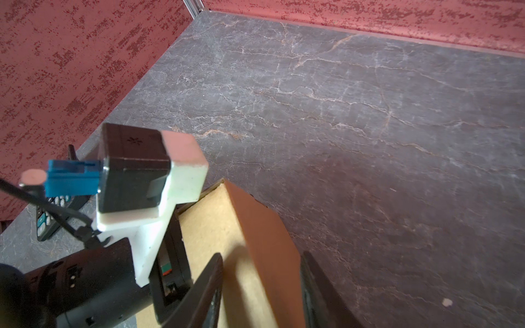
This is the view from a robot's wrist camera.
Does the cardboard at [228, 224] lie on the left-hand or right-hand side of the gripper? Use a full sentence.
Answer: To reach the cardboard, the hand has to go left.
Given the wrist camera frame, should the end effector be moved up or down to point directly at the cardboard? Use a full sentence.
Answer: For the jaws to point directly at the cardboard, the camera frame direction is up.
How far to go forward till I'm level with the cardboard? In cm, please. Use a full sentence.
Answer: The gripper's remaining advance to be level with the cardboard is 1.4 cm.
